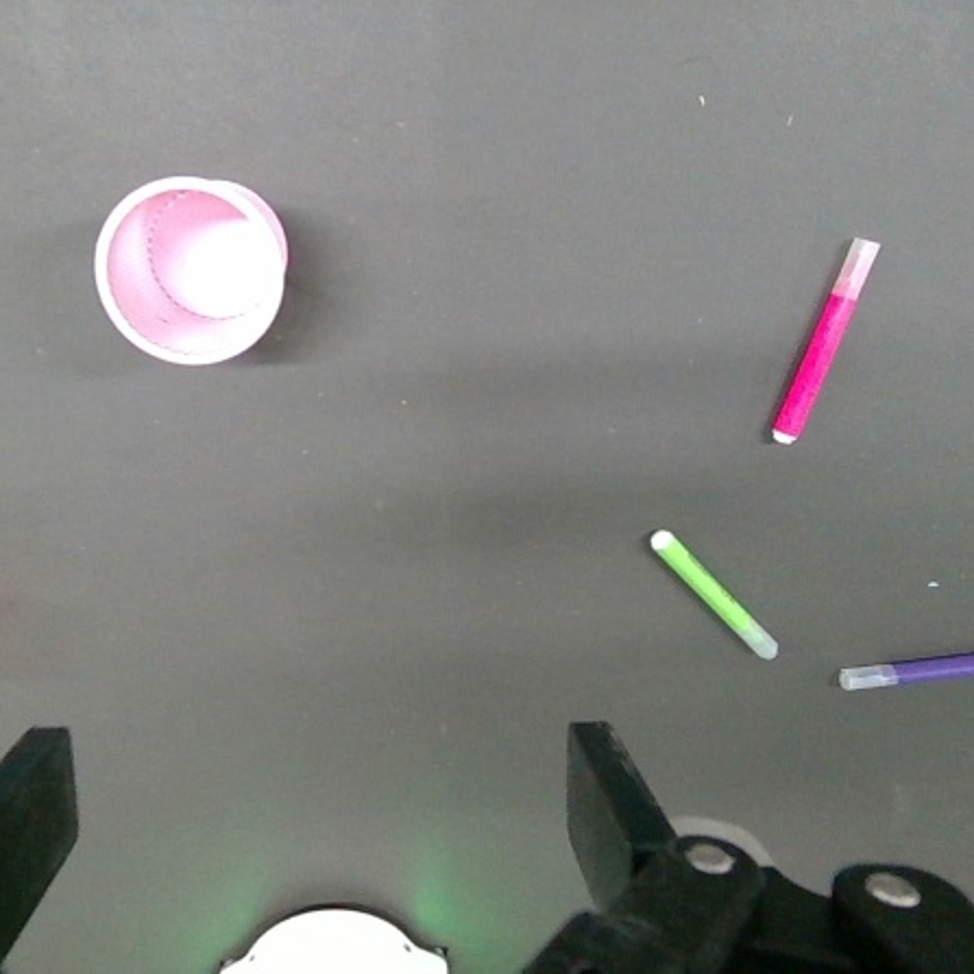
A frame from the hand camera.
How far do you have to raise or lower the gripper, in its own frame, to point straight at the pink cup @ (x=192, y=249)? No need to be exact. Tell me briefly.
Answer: Shift 6 in up.
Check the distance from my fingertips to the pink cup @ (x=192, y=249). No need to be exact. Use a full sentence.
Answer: Distance from the claw tips to the pink cup @ (x=192, y=249) is estimated at 16 in.
